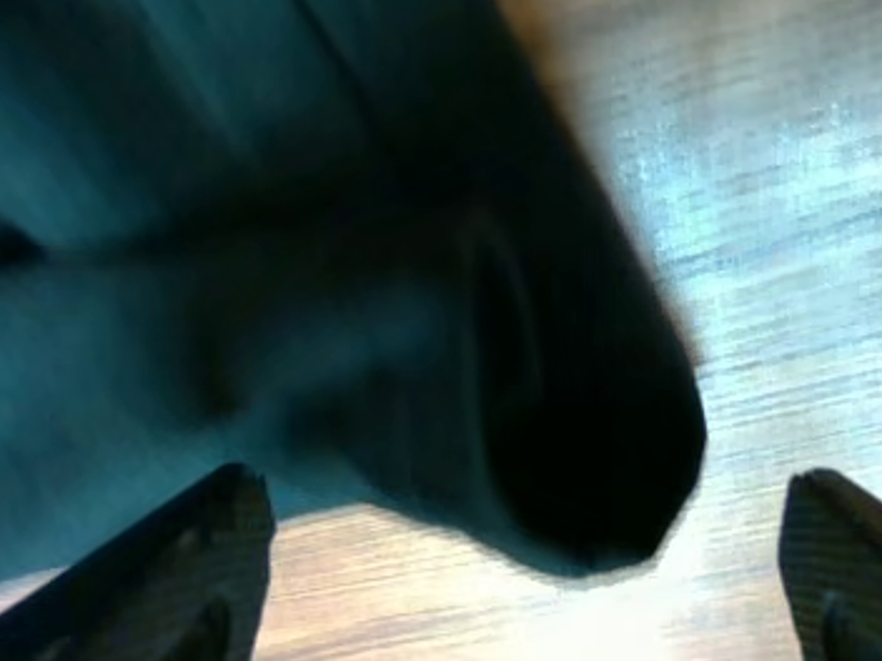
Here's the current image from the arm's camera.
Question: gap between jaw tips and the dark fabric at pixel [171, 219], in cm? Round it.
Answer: 8 cm

